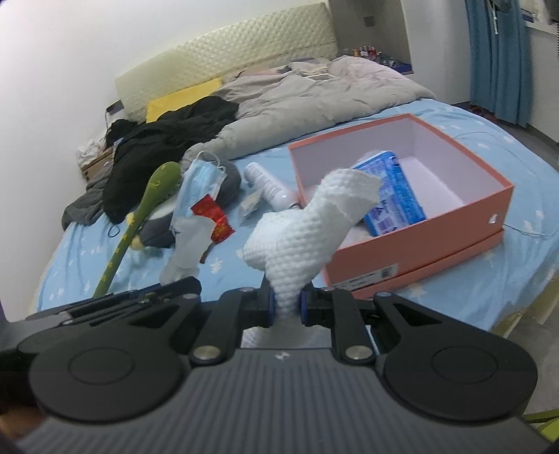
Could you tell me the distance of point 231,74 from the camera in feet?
5.891

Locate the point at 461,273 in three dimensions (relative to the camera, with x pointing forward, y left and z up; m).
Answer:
(0.324, -0.272, -0.089)

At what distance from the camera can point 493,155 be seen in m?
0.509

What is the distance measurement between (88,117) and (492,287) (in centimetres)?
257.2

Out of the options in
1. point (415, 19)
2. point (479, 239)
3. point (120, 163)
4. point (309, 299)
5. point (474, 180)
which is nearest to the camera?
point (309, 299)

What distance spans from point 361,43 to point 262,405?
7.872 feet

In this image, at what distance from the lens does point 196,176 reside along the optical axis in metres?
0.575

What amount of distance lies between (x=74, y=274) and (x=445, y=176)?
1052 mm

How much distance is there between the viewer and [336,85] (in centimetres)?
101.4

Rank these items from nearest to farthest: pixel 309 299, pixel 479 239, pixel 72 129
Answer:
pixel 309 299 → pixel 479 239 → pixel 72 129

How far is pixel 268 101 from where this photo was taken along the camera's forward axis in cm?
101.5

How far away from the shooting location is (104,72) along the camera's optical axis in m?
1.564

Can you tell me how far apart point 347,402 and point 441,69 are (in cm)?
236.1

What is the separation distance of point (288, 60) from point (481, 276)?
6.567ft

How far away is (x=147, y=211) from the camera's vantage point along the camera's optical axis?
549mm

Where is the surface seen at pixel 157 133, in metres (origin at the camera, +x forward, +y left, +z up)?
(0.789, 0.443, 0.283)

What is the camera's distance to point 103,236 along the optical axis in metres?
0.712

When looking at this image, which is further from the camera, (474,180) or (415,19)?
(415,19)

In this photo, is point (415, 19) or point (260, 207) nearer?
point (260, 207)

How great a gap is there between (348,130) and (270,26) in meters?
1.672

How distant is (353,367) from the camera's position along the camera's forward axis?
0.051m

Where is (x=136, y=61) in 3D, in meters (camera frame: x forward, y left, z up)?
(1.610, 1.236, 1.286)
